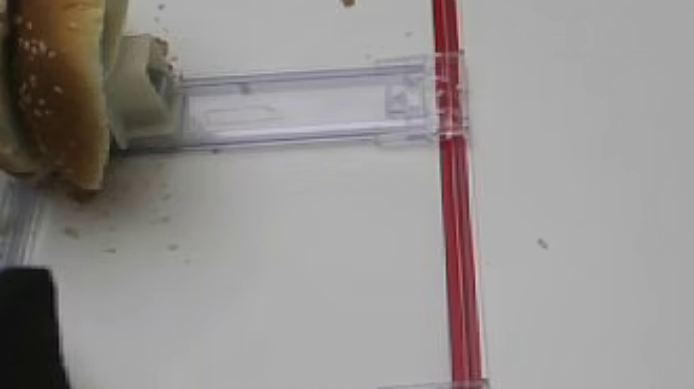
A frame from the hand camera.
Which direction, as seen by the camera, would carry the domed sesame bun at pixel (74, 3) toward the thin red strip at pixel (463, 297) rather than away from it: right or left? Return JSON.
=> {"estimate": "right"}
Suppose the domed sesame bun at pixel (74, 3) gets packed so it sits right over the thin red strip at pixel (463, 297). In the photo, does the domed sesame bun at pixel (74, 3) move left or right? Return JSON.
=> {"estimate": "right"}
